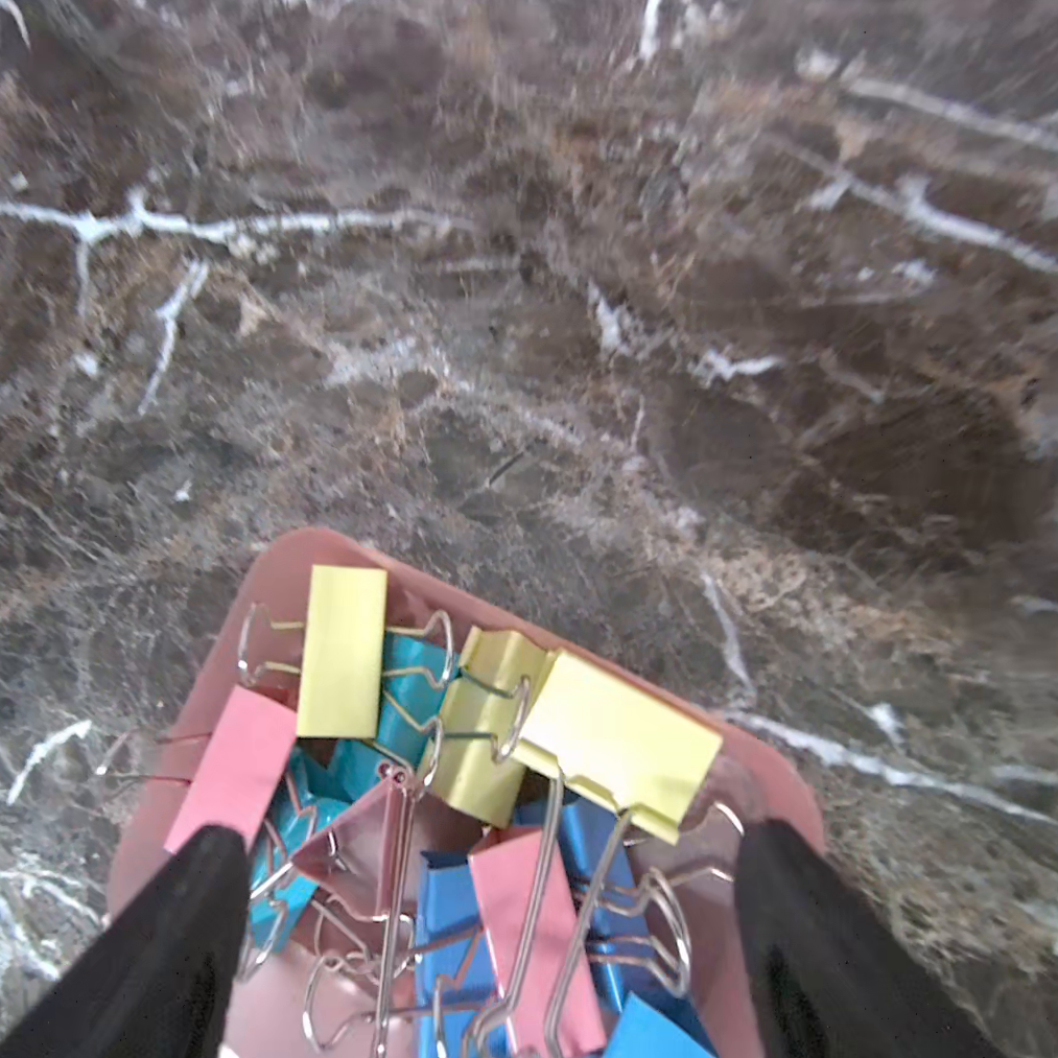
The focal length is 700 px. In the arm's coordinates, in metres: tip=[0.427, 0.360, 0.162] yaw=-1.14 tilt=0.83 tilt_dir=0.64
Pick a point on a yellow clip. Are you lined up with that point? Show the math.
Yellow clip: pixel (632, 753)
Spot straight below the gripper: (570, 799)
Gap right in the picture ≈ 0.018 m
Gap up in the picture ≈ 0.012 m
Picture right, in the arm's axes = (cos(yaw), sin(yaw)) = (cos(-1.14), sin(-1.14)) = (0.418, -0.909)
Picture up, in the arm's axes = (-sin(yaw), cos(yaw)) = (0.909, 0.418)
Move = gap right × picture right + gap up × picture up = 0.018 × (0.418, -0.909) + 0.012 × (0.909, 0.418) = (0.018, -0.011) m
Target = tip + move = (0.427, 0.360) + (0.018, -0.011) = (0.445, 0.349) m
Distance to move = √(0.018² + (-0.011)²) = 0.021 m
Lined up (within 0.02 m)? 0.021 ≥ 0.02, so no
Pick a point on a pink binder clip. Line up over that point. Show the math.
Pink binder clip: pixel (250, 748)
Spot straight below the gripper: (570, 799)
Gap right in the picture ≈ -0.102 m
Gap up in the picture ≈ 0.011 m
Picture right, in the arm's axes = (cos(yaw), sin(yaw)) = (cos(-1.14), sin(-1.14)) = (0.418, -0.909)
Picture up, in the arm's axes = (-sin(yaw), cos(yaw)) = (0.909, 0.418)
Move = gap right × picture right + gap up × picture up = -0.102 × (0.418, -0.909) + 0.011 × (0.909, 0.418) = (-0.033, 0.097) m
Target = tip + move = (0.427, 0.360) + (-0.033, 0.097) = (0.394, 0.457) m
Distance to move = √((-0.033)² + 0.097²) = 0.102 m
Lined up to begin with (within 0.02 m)? 0.102 ≥ 0.02, so no
